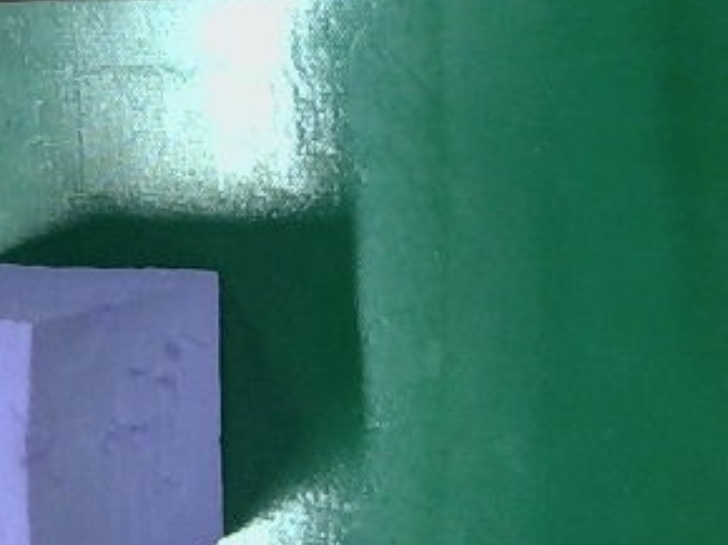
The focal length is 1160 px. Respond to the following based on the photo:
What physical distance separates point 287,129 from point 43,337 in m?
0.063

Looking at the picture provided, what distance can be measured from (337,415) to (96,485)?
49 millimetres

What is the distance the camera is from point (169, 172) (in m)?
0.239

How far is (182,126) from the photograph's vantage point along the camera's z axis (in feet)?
0.774

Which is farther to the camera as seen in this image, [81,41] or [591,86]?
[81,41]

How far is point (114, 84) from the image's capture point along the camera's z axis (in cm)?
24.0

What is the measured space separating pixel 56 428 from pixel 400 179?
0.251 ft

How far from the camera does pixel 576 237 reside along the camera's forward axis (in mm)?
211

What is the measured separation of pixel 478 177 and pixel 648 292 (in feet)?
0.122

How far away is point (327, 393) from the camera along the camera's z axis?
0.767 feet

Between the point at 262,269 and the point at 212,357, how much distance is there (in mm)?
21

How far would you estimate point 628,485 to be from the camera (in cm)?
21.5

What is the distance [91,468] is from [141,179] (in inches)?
2.45

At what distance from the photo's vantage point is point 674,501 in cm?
21.2

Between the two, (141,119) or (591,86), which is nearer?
(591,86)

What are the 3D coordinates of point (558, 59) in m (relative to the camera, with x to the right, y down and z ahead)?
(0.035, -0.038, 0.206)

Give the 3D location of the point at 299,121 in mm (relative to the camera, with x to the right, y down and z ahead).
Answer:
(-13, -30, 226)

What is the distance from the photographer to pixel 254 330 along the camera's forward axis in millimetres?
238

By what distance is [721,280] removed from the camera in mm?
203

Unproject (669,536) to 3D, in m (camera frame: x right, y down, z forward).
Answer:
(0.055, 0.047, 0.213)
